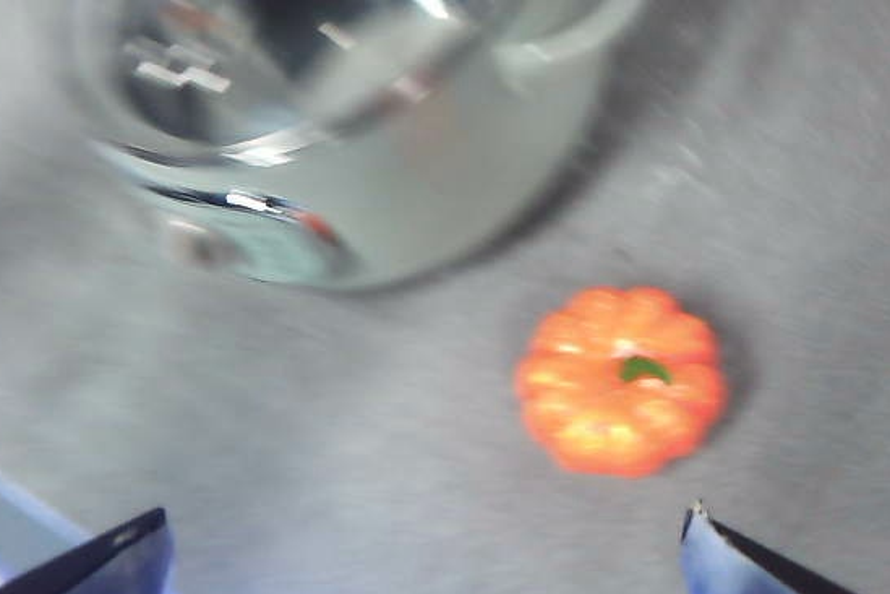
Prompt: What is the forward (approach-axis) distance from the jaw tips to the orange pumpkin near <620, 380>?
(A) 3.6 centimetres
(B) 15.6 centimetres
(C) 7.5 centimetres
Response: B

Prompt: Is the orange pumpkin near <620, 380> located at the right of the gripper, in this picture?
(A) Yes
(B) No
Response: A

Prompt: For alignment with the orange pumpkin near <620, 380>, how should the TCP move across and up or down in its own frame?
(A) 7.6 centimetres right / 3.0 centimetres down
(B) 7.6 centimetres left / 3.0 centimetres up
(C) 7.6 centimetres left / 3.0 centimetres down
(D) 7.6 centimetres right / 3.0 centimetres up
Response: A

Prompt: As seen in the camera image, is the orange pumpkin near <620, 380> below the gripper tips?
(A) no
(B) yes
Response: A

